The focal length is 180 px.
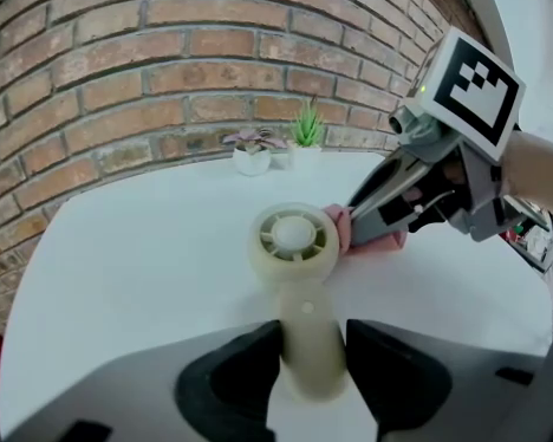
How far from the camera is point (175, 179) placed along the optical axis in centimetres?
29.1

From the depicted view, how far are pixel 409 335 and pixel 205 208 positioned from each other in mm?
238

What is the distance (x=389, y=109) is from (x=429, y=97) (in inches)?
19.39

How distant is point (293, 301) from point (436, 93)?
0.498 feet

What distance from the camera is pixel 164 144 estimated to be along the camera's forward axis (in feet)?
0.991

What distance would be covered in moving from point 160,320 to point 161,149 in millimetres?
304

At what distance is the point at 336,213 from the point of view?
0.503 ft

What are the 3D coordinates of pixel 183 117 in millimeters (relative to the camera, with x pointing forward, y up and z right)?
(288, 183, -169)

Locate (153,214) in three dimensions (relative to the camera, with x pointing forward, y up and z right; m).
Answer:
(0.218, 0.011, -0.162)

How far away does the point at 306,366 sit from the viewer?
7.8 cm

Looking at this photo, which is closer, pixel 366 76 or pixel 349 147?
pixel 366 76

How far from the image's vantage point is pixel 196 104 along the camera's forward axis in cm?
28.4

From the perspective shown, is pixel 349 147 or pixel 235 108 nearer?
pixel 235 108

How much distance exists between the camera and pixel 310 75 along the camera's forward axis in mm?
309

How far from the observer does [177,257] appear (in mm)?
168

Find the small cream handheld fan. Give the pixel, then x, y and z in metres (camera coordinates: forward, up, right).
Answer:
(293,236), at (0.121, -0.011, 0.012)

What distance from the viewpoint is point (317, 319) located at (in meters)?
0.092

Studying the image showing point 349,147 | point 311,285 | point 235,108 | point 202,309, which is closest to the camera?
point 311,285
